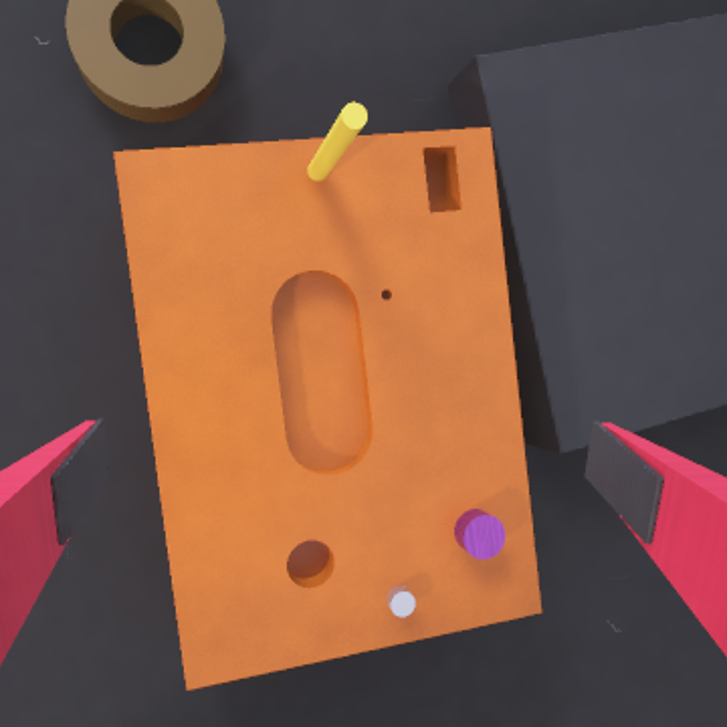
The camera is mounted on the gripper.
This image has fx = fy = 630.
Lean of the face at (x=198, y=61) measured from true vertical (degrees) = 90
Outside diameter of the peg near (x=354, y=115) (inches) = 0.3
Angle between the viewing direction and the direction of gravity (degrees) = 15
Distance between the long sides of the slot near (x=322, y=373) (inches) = 1.4
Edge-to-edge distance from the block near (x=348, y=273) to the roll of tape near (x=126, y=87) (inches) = 1.2
